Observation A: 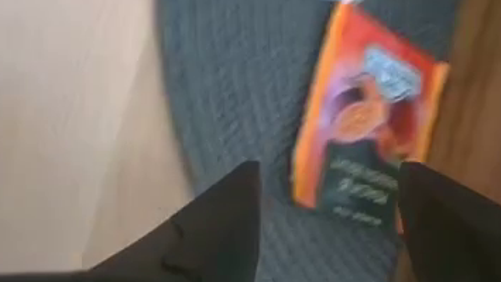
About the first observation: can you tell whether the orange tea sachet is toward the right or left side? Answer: right
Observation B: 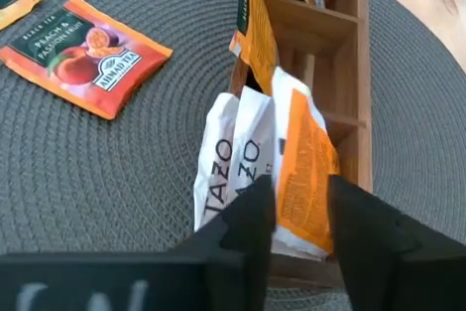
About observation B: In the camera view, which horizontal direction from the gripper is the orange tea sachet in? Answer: left
